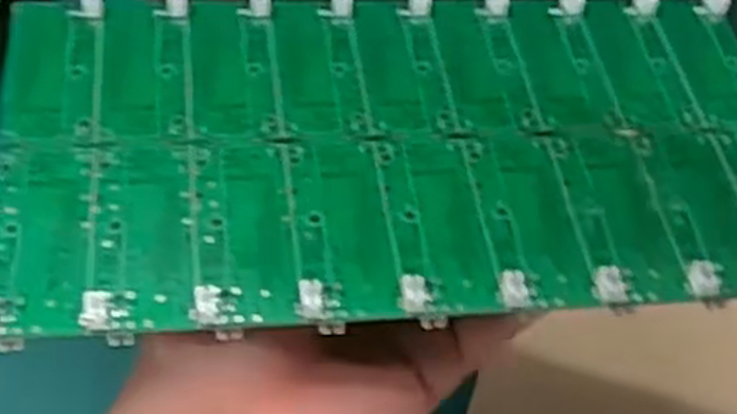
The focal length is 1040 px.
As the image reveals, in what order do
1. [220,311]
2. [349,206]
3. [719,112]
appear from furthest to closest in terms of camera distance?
[719,112]
[349,206]
[220,311]

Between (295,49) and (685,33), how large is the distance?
5.55 inches

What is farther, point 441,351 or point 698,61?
point 698,61

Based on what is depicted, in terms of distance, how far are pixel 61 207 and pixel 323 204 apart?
7.4cm

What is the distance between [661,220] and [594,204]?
0.068 feet

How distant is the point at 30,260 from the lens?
279mm

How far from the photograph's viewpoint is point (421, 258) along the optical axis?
0.958 ft

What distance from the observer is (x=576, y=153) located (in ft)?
1.077

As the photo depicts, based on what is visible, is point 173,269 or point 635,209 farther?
point 635,209

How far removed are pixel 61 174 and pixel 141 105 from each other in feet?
0.118

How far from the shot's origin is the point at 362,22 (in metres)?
0.362

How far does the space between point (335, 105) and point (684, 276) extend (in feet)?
0.390

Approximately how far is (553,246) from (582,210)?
0.70 inches

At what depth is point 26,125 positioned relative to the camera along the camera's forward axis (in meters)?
0.313

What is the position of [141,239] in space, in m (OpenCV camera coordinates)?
(-0.063, 0.009, 0.288)

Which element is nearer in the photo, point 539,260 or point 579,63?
point 539,260

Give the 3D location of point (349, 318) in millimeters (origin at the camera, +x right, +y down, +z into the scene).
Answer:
(-5, 30, 278)

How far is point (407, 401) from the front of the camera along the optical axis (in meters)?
0.311

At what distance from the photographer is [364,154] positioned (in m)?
0.319

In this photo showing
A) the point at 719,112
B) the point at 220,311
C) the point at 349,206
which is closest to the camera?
the point at 220,311

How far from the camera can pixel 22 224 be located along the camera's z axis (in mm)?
287

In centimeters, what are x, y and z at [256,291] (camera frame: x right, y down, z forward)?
(-3.0, 2.3, 28.0)

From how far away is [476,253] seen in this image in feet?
0.968
